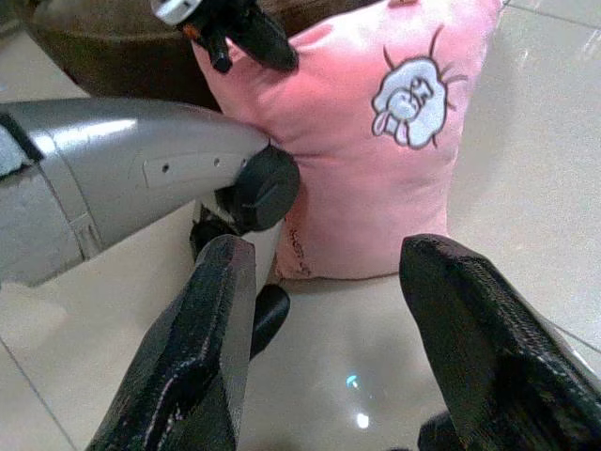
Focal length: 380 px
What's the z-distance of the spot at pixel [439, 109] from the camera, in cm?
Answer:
34.7 centimeters
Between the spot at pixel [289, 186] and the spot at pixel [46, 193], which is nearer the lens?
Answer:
the spot at pixel [46, 193]
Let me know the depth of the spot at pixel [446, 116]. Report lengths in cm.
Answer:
35.2 centimeters
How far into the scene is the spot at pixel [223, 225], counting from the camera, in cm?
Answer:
38.1 centimeters
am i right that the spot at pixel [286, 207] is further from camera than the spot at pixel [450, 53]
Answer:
yes
